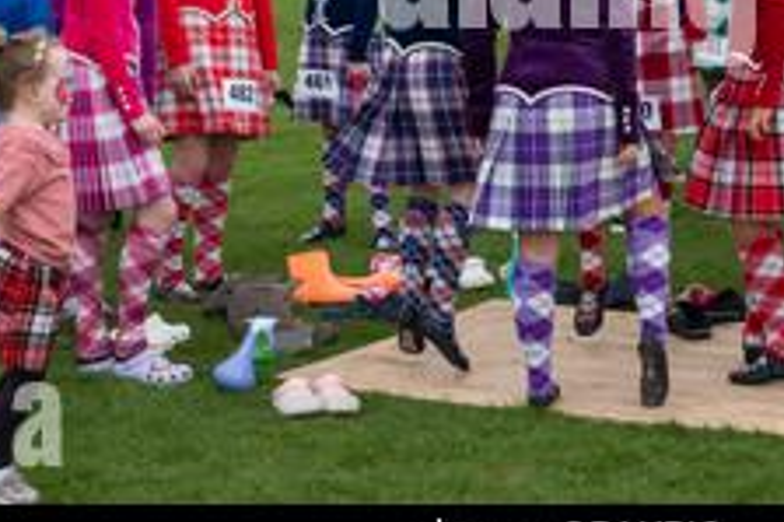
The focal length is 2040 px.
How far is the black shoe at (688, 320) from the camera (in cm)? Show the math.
Edge pixels: (667, 320), (713, 320)
Real size parallel to the image plane: about 18.6 cm
Apparent size = 713 - 667 = 46 px
Distance = focal length * real size / apparent size = 2040 * 18.6 / 46 = 824.9 cm
